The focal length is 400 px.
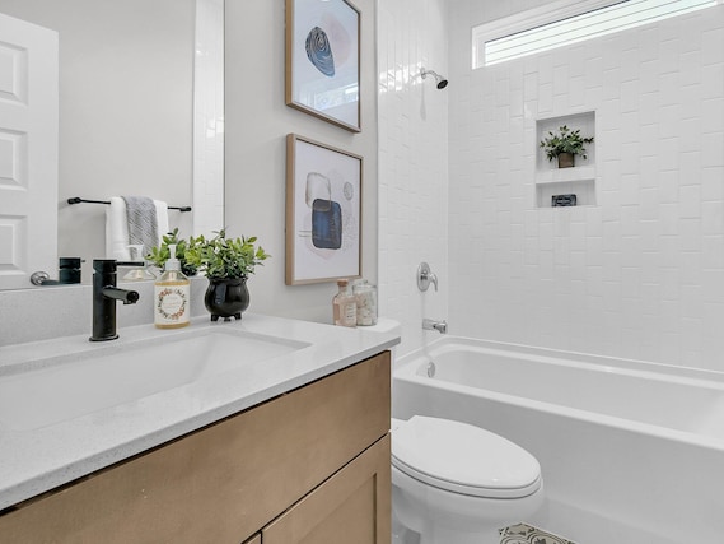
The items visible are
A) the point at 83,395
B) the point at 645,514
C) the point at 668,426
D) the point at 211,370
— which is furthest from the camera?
the point at 668,426

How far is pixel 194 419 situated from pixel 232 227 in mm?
848

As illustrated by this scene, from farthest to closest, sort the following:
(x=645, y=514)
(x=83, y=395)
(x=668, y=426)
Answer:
1. (x=668, y=426)
2. (x=645, y=514)
3. (x=83, y=395)

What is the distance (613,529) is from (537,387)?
88cm

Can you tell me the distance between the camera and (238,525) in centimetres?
54

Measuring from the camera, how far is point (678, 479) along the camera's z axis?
1313 mm

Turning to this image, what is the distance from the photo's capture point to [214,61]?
1176 millimetres

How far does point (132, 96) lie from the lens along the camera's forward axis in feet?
3.22

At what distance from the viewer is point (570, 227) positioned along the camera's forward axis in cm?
226

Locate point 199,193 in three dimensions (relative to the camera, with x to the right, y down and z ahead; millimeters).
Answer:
(-457, -222, 1135)

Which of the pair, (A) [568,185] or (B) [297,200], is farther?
(A) [568,185]

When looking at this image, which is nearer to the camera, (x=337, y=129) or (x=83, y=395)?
(x=83, y=395)

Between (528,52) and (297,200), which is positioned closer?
(297,200)

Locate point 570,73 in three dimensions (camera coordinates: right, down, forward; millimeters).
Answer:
(1173, -1115, 2232)

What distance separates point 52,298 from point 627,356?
248 cm

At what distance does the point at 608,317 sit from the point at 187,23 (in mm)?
2328

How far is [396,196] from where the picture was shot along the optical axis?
2.08m

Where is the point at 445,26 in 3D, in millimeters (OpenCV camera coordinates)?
(543, -1584, 2576)

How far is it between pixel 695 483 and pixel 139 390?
167 cm

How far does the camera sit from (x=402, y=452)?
1.26 meters

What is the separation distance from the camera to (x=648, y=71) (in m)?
2.05

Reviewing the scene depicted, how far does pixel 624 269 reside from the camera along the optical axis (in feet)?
7.02

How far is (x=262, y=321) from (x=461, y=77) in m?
2.22
